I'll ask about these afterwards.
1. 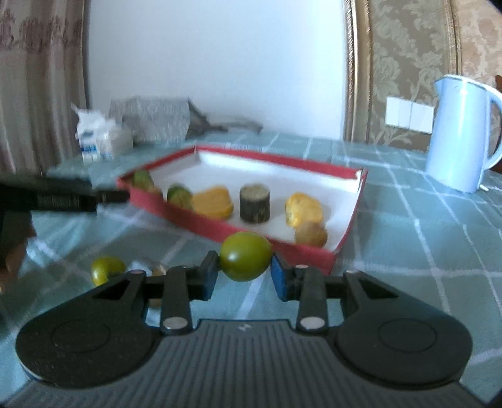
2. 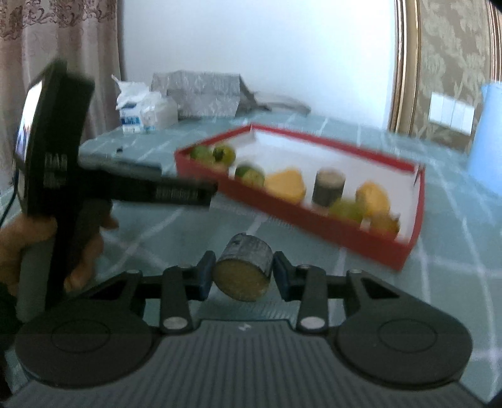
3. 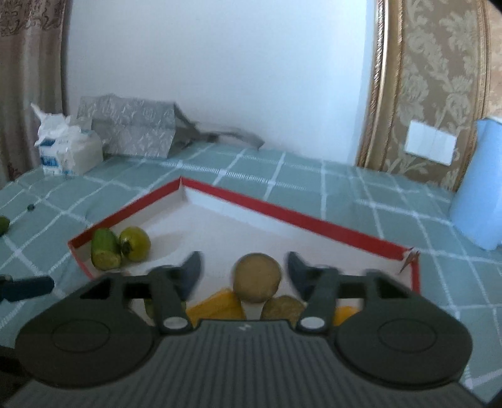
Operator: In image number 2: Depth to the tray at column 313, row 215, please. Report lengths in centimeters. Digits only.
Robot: 21
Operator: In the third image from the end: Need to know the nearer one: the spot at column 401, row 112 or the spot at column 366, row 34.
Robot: spot at column 366, row 34
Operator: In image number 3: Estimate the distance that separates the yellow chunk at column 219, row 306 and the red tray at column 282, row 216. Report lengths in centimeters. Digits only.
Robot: 14
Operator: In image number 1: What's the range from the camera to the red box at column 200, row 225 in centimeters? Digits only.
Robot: 24
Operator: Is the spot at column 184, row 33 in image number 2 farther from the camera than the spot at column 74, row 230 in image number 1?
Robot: Yes.
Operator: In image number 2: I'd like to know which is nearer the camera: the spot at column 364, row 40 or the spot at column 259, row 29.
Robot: spot at column 364, row 40
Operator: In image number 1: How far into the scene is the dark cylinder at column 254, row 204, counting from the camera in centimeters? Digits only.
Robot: 25
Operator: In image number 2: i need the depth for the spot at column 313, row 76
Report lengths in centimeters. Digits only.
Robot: 71
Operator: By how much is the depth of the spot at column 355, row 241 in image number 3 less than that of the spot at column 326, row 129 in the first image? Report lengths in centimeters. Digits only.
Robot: 52
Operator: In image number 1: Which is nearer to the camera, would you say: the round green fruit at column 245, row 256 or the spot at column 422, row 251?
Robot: round green fruit at column 245, row 256
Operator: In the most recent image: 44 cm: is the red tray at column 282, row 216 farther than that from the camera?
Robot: No.
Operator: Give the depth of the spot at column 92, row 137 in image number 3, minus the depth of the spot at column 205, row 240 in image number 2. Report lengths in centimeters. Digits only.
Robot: 18
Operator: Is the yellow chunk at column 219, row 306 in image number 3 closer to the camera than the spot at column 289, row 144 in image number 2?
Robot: Yes.
